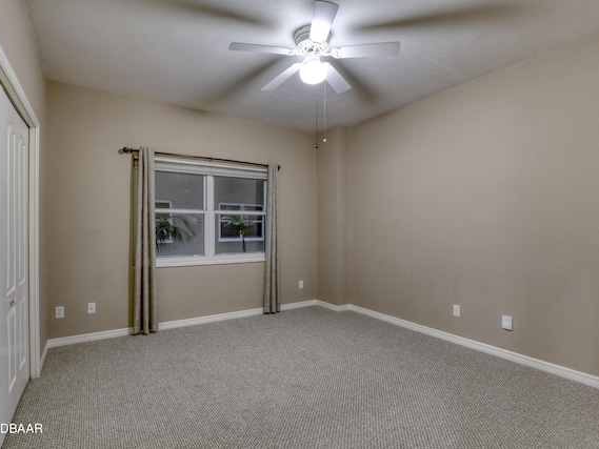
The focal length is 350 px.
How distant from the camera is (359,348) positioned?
11.1ft

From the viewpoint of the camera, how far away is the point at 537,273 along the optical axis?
2966 mm

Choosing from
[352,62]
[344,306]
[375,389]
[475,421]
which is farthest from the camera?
[344,306]

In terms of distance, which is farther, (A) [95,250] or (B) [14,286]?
(A) [95,250]

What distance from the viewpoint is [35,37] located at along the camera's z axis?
2.60 metres

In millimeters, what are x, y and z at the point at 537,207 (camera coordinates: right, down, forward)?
(1997, -141, 2962)

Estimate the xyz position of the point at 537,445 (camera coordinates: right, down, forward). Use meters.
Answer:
(1.29, 1.20, 1.92)

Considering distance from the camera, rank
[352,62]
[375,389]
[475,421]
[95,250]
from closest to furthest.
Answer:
1. [475,421]
2. [375,389]
3. [352,62]
4. [95,250]

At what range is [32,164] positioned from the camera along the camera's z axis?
262cm

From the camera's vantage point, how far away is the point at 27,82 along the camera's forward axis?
2.36m

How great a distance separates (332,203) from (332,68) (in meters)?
2.52

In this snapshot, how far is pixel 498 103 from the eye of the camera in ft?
10.6

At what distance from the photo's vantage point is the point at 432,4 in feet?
7.42

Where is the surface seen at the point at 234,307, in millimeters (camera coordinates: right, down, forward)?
(-843, 1072, 4489)

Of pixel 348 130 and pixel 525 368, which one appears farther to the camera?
pixel 348 130

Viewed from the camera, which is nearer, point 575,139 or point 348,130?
point 575,139

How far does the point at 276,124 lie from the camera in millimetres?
4816

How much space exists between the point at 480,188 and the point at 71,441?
12.0 ft

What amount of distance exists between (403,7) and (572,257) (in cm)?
227

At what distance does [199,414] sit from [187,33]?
265 cm

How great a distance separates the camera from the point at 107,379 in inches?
105

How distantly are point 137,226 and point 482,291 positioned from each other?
3.56 metres

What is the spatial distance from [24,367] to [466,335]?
3757 millimetres
